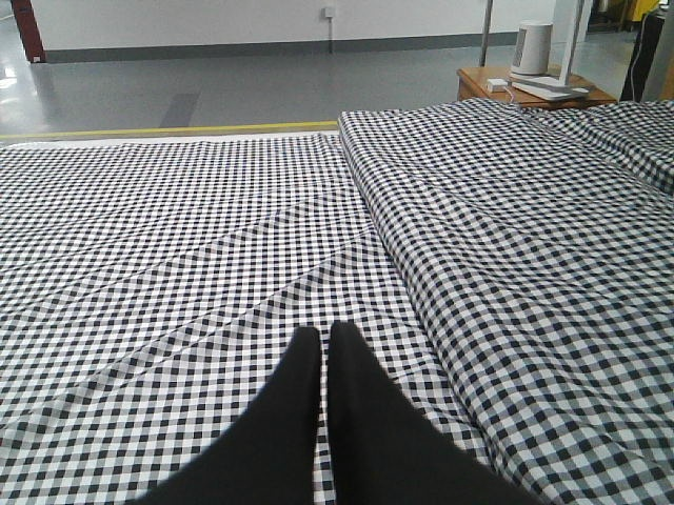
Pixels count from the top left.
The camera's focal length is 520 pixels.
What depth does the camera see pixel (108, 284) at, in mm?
Somewhere near 897 millimeters.
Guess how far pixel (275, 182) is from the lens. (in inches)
Around 48.5 inches.
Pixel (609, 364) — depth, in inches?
Roughly 23.1 inches from the viewpoint.
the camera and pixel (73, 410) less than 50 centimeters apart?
No.
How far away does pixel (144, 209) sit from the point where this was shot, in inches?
Looks like 44.6 inches.
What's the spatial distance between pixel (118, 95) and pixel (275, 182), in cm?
It's about 318.2 centimeters.
